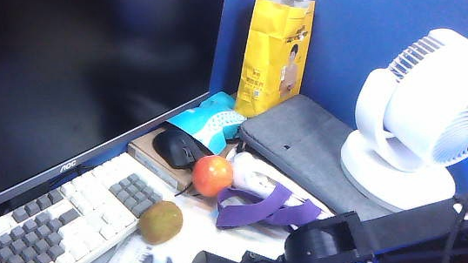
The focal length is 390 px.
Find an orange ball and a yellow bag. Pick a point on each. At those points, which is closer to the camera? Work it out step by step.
Orange ball: at (211, 175), depth ≈ 70.6 cm
Yellow bag: at (279, 35), depth ≈ 84.3 cm
Comparison: 70.6 < 84.3
Answer: orange ball
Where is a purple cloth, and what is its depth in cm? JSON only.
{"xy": [270, 210], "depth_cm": 65.2}
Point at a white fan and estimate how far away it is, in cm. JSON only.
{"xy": [411, 135], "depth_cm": 64.9}
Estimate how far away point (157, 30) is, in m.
0.543
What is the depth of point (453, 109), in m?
0.592
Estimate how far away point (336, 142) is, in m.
0.851
